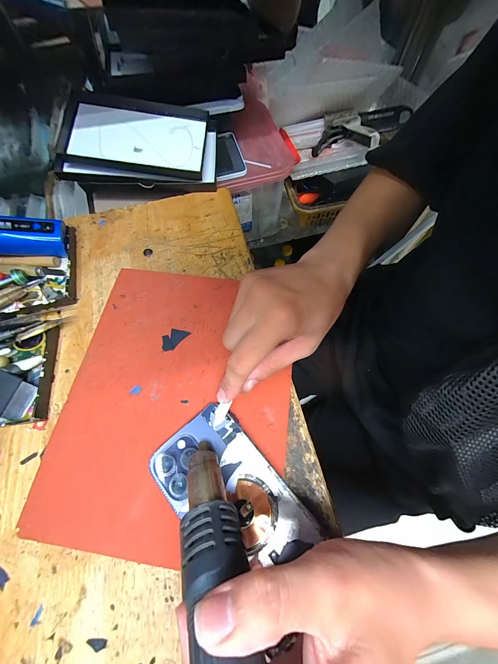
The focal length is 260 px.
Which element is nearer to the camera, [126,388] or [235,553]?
[235,553]

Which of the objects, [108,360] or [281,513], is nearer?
[281,513]

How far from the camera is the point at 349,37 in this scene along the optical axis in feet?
1.316

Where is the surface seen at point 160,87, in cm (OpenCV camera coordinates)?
(-11.9, -32.9, 34.7)

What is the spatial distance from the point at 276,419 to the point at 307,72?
1.804 ft

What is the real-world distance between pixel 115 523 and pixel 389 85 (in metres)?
0.765

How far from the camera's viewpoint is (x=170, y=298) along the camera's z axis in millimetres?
275

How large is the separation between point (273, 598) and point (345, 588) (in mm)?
37

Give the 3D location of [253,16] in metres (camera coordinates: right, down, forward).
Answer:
(0.006, -0.427, 0.349)

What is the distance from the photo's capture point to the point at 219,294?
0.275m

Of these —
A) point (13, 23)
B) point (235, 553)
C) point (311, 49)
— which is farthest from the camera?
point (13, 23)

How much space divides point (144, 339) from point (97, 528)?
156 mm

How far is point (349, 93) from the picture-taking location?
46.3 cm

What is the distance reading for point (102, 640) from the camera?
180 mm

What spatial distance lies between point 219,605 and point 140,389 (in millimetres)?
169

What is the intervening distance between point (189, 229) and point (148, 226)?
52 millimetres

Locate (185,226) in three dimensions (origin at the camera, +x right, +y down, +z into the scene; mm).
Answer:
(-79, -131, 321)

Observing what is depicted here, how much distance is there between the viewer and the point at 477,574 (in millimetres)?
156

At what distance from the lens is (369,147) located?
1.406ft

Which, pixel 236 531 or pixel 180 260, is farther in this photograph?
pixel 180 260

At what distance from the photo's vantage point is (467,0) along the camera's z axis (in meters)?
0.456

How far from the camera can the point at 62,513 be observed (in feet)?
0.660

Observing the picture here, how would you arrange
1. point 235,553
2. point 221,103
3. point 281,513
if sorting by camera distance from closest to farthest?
point 235,553, point 281,513, point 221,103
